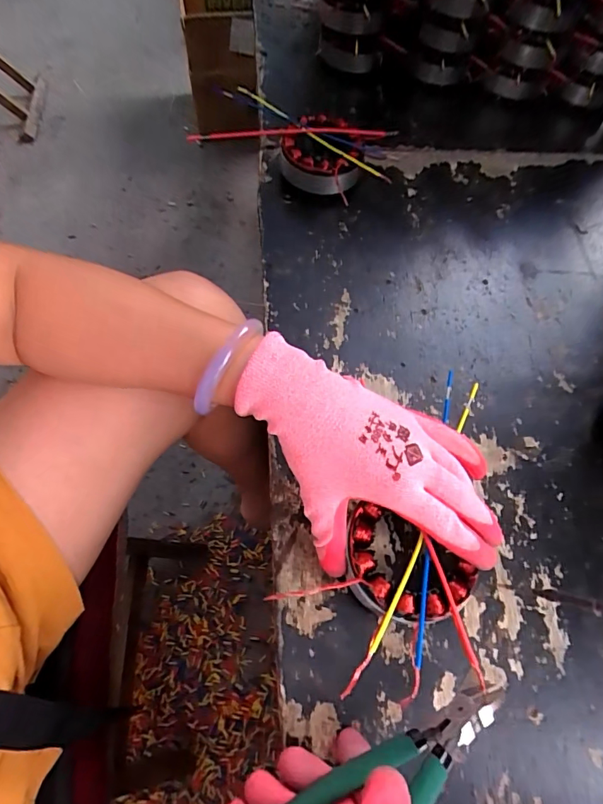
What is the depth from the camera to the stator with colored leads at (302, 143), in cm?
48.5
